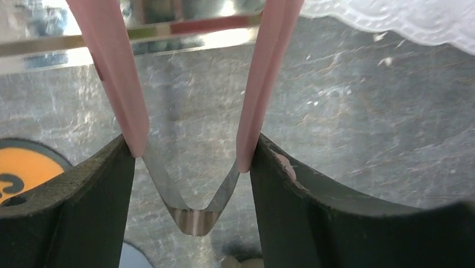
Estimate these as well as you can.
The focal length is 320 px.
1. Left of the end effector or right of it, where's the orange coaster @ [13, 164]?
Confirmed: left.
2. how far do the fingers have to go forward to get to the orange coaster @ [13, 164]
42 mm ahead.
